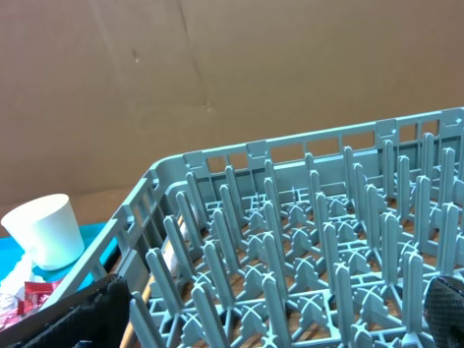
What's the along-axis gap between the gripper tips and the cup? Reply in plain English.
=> 9.9 inches.
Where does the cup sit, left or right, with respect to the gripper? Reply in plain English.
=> For the cup, it's left.
